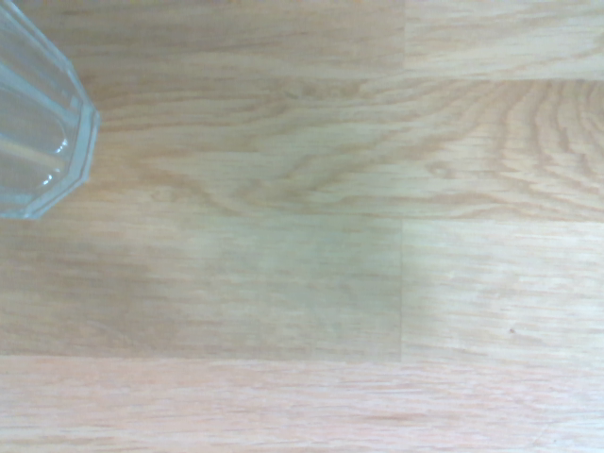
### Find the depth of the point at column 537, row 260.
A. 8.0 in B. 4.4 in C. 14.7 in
A. 8.0 in

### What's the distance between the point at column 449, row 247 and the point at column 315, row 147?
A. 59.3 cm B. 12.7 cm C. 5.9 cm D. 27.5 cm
C. 5.9 cm

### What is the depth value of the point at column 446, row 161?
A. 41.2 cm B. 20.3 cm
B. 20.3 cm

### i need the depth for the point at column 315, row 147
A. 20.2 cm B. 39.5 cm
A. 20.2 cm

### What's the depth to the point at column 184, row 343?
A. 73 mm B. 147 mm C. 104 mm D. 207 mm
D. 207 mm

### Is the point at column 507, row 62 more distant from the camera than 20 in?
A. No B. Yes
A. No

